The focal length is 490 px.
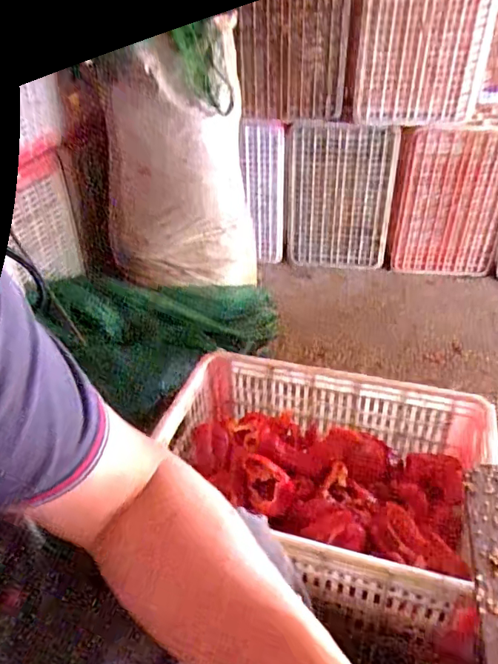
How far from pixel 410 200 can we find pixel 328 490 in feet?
3.568

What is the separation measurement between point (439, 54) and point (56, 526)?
1.178 m

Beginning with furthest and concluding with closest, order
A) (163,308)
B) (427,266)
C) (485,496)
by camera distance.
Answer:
(427,266), (163,308), (485,496)

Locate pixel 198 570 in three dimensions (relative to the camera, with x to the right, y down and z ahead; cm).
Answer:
(-3.5, 16.8, 34.5)

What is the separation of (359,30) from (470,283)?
88.0 centimetres

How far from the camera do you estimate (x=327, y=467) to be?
33.77 inches

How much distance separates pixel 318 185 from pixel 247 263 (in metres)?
0.380

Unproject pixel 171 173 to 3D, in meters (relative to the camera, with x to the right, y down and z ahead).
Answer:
(-0.196, -0.402, 1.244)

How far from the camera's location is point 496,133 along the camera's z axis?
141.4 centimetres

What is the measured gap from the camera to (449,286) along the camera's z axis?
1.689 metres

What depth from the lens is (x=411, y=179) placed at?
149.6cm

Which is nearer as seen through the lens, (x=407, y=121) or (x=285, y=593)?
(x=285, y=593)

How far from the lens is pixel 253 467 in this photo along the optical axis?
0.822 metres

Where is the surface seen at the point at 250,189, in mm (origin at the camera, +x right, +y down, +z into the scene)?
(4, -471, 1622)

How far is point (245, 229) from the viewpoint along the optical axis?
55.70 inches

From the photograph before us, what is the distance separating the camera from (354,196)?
5.195 feet

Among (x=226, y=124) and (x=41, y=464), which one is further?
(x=226, y=124)

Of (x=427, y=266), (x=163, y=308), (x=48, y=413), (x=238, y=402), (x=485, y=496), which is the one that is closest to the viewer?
(x=48, y=413)

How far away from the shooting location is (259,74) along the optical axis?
1.375 meters

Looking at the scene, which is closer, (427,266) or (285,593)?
(285,593)

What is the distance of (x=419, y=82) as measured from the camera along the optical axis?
1.271 metres

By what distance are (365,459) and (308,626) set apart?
23.57 inches

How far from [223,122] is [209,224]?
280 millimetres
